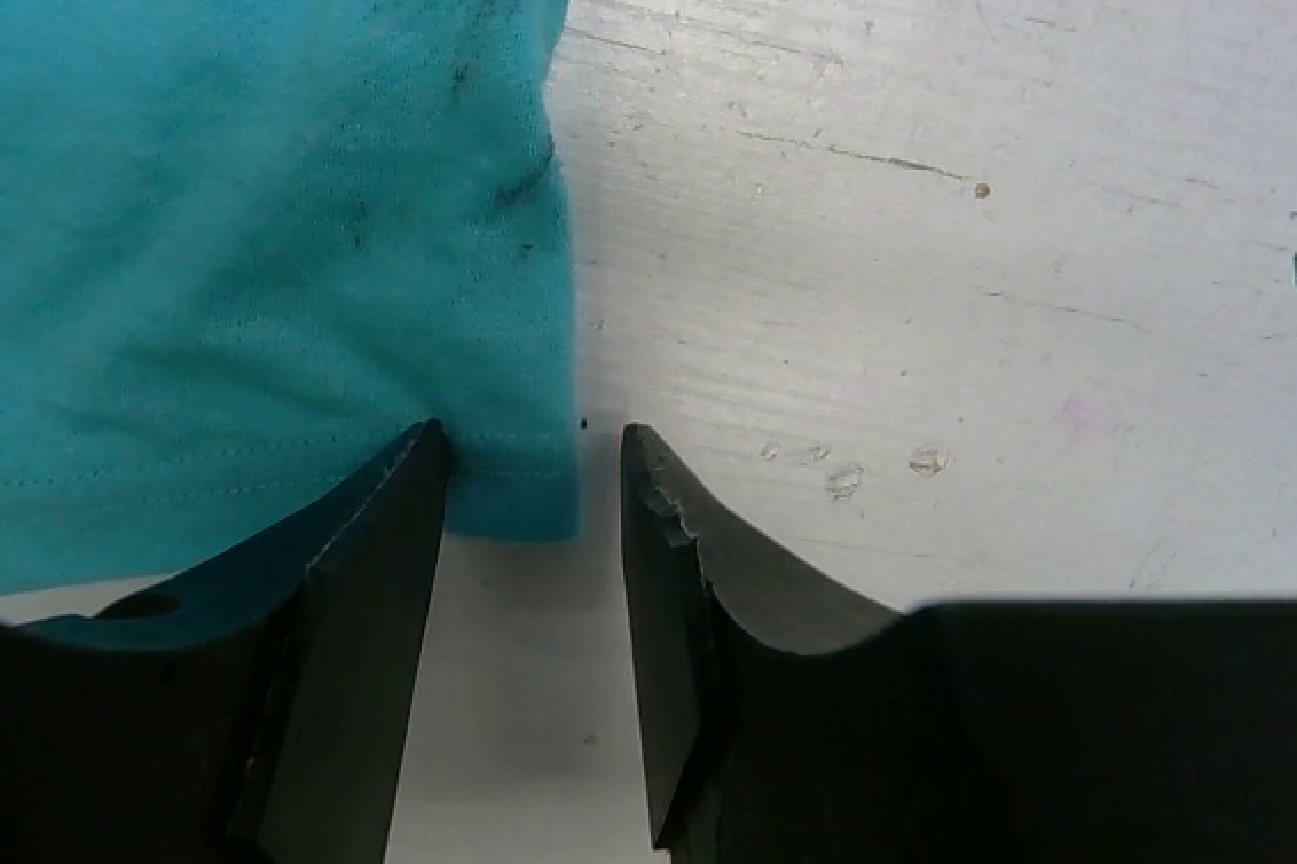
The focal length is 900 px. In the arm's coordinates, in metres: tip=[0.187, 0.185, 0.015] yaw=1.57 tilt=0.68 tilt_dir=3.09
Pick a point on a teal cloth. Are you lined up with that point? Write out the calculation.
Teal cloth: pixel (205, 209)
Where the gripper would land, going straight down: (531, 447)
Gap right in the image ~ -0.049 m
Gap up in the image ~ 0.039 m
Image right, in the arm's axes = (cos(yaw), sin(yaw)) = (cos(1.57), sin(1.57)) = (0.001, 1.000)
Image up, in the arm's axes = (-sin(yaw), cos(yaw)) = (-1.000, 0.001)
Move = gap right * image right + gap up * image up = -0.049 * (0.001, 1.000) + 0.039 * (-1.000, 0.001) = (-0.039, -0.049) m
Goal = tip + move = (0.187, 0.185) + (-0.039, -0.049) = (0.148, 0.136) m
Length of the move = sqrt((-0.039)**2 + (-0.049)**2) = 0.063 m
Lined up (within 0.02 m)? 0.063 >= 0.02, so no
